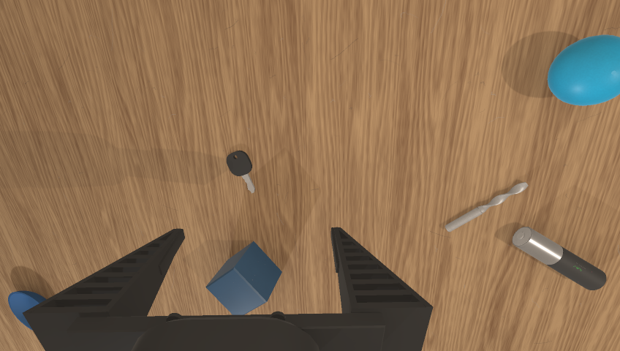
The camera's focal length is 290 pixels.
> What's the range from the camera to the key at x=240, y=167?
27.7 centimetres
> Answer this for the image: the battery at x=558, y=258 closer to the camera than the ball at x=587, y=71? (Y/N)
N
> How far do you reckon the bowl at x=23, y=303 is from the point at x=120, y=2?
50.1 centimetres
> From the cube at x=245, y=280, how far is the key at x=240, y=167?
10.6 centimetres
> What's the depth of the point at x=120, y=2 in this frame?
25.2 centimetres
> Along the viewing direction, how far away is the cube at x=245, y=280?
27.0 centimetres
